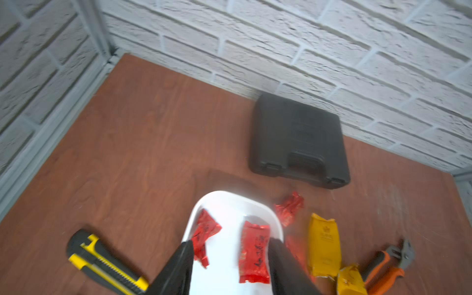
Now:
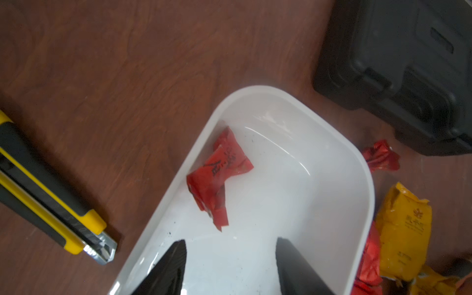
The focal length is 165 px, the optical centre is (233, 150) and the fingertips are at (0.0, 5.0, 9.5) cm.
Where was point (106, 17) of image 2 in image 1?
[136, 170]
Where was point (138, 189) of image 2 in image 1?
[162, 258]
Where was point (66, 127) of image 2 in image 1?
[122, 234]
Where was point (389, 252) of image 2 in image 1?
[316, 259]
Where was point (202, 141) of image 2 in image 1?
[190, 226]
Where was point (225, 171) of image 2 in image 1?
[204, 236]
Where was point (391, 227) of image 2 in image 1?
[314, 242]
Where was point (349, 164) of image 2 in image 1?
[267, 216]
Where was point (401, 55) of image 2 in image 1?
[284, 150]
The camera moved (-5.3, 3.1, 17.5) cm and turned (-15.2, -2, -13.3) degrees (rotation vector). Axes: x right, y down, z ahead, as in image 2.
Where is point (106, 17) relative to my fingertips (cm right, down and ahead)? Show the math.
Match in image 1: (136, 170)
Lens distortion: small, but non-square pixels can throw off triangulation
Depth by eye: about 17.1 cm
Right of the camera: about -13.1 cm
Down from the camera: about -13.0 cm
Offset = (right, down, depth) - fingertips = (-13.1, -13.0, 17.1) - (0.0, 5.0, 9.5) = (-13.1, -18.0, 7.6) cm
Between the fingers? no
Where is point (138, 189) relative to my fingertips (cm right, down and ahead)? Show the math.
Match in image 1: (162, 258)
Lens distortion: small
Corrected for the turn = (162, 258) rotated by (15.2, 2, 13.3) degrees = (161, 187)
Shift in x = 161 - 138 = 23 px
Pixels from centre = 161 - 233 = -72 px
Depth = (focal length * move right - pixels from centre * move ahead) / shift = (165 * (-5.3) - (-72) * 17.5) / 23 = (-874.5 - (-1260)) / 23 = 385.5 / 23 = 16.8 cm
Right of the camera: about -9.6 cm
Down from the camera: about 3.7 cm
Offset = (right, down, depth) - fingertips = (-9.6, 3.7, 16.8) - (0.0, 5.0, 9.5) = (-9.6, -1.3, 7.3) cm
Between the fingers? no
